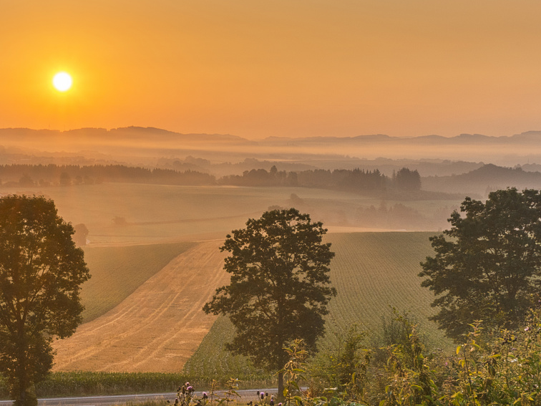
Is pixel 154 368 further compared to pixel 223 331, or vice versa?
pixel 223 331

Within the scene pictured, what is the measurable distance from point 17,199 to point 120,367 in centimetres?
1953

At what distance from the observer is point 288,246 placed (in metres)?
38.9

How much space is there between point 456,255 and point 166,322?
33.7 m

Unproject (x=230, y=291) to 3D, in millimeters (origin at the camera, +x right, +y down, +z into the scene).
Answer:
(-2434, 5176, 37777)

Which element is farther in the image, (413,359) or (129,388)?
(129,388)

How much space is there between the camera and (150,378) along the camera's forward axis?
4410 centimetres

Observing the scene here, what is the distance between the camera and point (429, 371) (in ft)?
17.2

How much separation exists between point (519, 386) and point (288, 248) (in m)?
34.0

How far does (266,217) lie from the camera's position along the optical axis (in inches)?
1563

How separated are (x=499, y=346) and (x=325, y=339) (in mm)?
50915

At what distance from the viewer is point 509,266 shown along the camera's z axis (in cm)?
4012

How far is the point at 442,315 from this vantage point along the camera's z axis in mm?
41315

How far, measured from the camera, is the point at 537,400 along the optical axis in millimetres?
4604

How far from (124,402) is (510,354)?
3823 cm

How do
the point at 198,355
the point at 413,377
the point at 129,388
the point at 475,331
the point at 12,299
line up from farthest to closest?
the point at 198,355, the point at 129,388, the point at 12,299, the point at 475,331, the point at 413,377

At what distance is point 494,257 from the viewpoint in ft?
135

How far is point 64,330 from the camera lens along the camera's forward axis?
3506 centimetres

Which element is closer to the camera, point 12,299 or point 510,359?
point 510,359

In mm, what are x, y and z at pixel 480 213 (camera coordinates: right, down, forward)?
(11914, 691, 41819)

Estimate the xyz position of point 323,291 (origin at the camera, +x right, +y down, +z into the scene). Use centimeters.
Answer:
(281, 520, 3923)

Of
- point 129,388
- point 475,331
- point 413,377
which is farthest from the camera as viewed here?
point 129,388

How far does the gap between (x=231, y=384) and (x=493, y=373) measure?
185 centimetres
